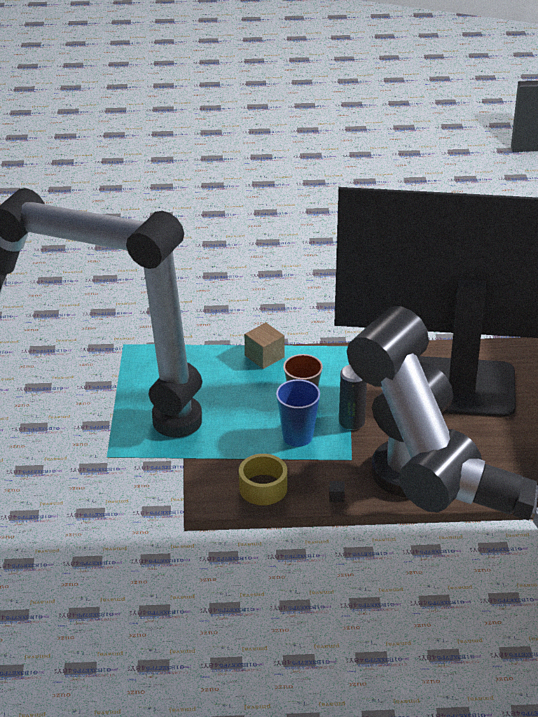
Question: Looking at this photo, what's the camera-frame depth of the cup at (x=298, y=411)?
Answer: 3.02 meters

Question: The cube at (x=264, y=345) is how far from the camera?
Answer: 3.24 meters

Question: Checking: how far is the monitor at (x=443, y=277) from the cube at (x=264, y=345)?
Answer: 0.42 meters

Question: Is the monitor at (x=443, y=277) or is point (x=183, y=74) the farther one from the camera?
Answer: point (x=183, y=74)

